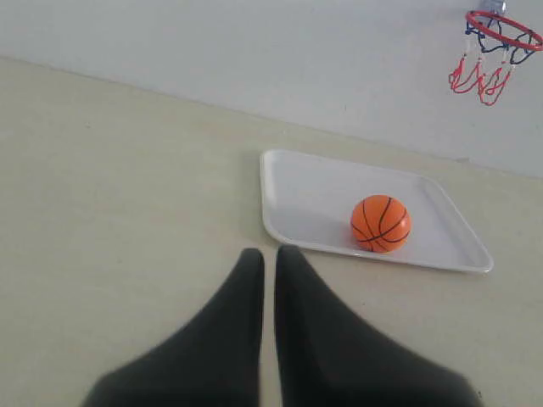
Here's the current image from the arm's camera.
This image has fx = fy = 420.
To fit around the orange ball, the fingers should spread 2.3 in.
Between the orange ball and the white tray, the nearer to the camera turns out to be the orange ball.
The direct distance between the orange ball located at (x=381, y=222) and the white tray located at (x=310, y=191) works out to 4.9 in.
